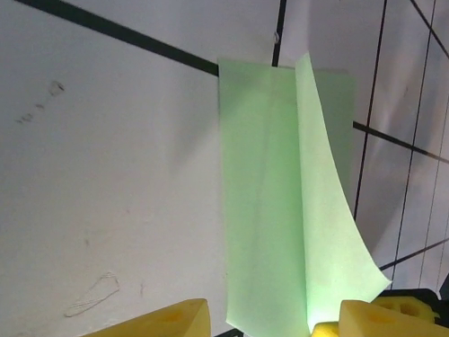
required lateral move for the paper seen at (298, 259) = right
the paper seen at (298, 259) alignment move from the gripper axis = right 1.4 centimeters, down 4.0 centimeters
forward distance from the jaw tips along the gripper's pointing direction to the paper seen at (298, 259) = 7.6 centimeters
